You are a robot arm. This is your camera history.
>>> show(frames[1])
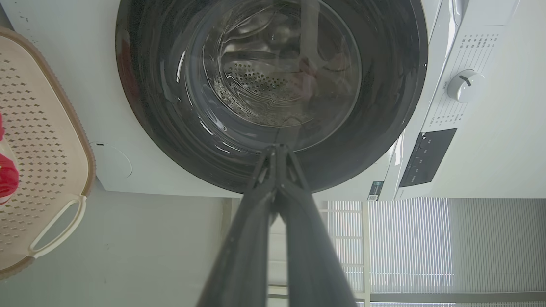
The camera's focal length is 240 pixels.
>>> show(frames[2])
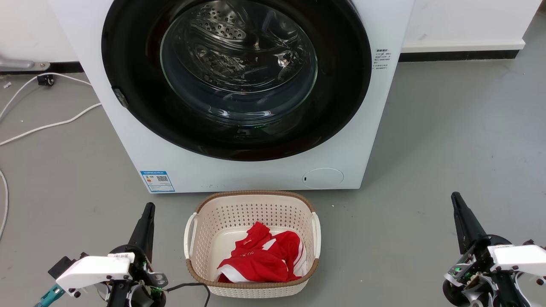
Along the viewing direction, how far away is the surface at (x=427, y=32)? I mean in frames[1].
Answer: 33.3 centimeters
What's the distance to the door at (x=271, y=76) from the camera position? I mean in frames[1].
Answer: 46.6 centimeters
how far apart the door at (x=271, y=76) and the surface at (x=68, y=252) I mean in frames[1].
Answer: 64.1 centimeters
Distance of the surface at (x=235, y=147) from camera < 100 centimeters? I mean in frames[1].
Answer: yes
